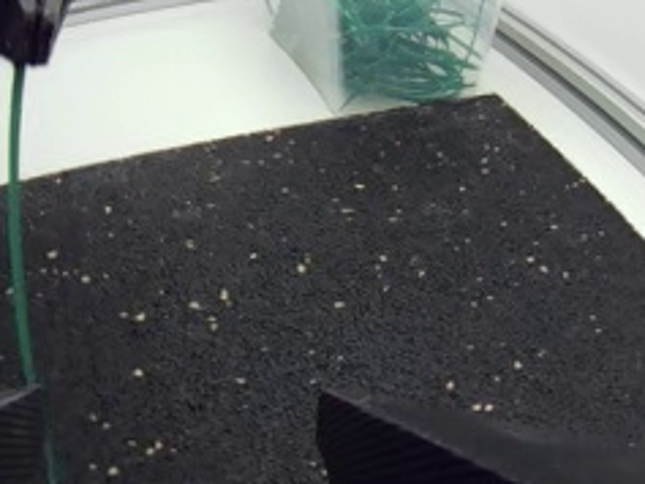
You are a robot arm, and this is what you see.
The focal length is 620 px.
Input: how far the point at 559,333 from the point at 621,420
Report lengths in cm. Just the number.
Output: 6.6
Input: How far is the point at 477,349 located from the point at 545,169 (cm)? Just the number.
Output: 19.4
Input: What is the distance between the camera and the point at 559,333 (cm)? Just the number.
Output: 34.7
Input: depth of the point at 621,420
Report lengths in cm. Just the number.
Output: 30.3
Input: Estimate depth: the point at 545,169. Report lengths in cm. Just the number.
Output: 46.6
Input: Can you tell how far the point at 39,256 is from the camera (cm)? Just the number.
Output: 37.1
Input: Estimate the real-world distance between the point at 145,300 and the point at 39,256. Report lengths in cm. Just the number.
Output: 8.6
